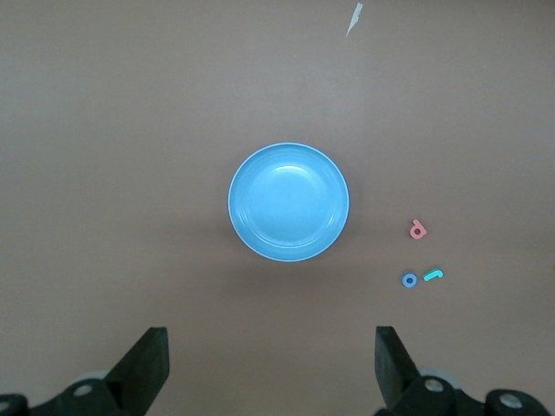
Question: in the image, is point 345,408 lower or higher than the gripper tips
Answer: lower

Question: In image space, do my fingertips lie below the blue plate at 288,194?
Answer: yes

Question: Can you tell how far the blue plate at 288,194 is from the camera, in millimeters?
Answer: 600mm

